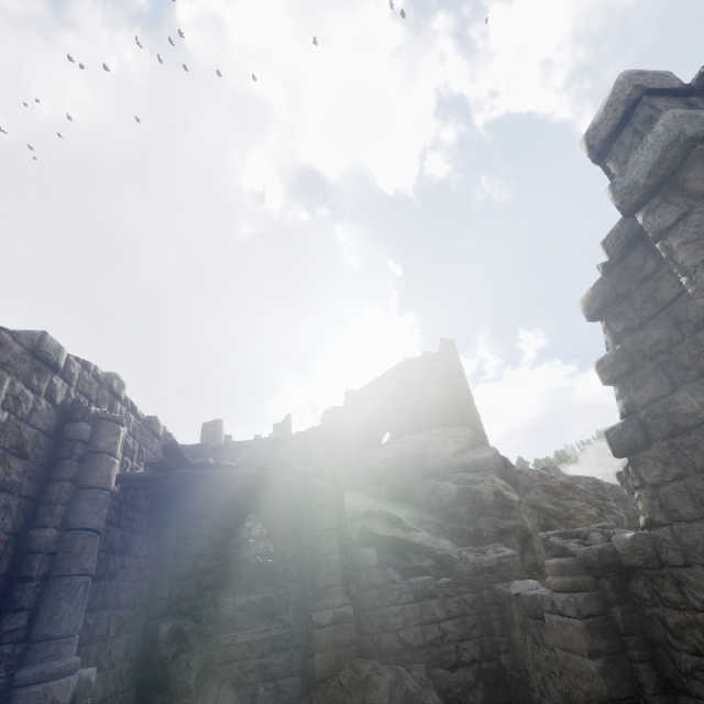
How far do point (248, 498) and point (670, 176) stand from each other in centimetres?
965

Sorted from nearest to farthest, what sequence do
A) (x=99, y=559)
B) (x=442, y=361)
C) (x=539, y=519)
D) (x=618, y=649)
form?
(x=618, y=649) < (x=99, y=559) < (x=539, y=519) < (x=442, y=361)

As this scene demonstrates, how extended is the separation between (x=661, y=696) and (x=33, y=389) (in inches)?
389

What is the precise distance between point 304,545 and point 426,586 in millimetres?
3532

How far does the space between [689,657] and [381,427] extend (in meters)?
22.0

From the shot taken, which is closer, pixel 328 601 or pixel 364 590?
pixel 328 601

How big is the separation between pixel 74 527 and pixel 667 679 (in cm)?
880

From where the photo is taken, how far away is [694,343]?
426cm

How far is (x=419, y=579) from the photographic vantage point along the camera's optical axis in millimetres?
9750

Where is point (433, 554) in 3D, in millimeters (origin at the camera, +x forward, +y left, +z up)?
(12648, -2945, -7293)

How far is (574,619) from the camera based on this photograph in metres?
5.36

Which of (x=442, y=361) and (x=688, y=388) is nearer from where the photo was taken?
(x=688, y=388)

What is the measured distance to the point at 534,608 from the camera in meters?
7.55

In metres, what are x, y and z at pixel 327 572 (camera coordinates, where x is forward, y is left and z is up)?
(9.16, 0.64, -5.74)

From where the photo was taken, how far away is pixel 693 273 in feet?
10.4

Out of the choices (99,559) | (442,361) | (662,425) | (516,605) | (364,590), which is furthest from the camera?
(442,361)

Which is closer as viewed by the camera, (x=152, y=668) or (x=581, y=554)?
(x=581, y=554)

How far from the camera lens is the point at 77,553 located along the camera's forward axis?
5.34 metres

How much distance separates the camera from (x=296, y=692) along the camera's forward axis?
830 cm

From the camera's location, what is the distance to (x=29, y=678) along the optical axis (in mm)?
4426

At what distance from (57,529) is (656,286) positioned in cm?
920

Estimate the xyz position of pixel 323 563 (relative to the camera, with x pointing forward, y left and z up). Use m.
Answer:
(9.27, 0.74, -5.58)

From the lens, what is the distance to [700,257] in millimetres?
3117
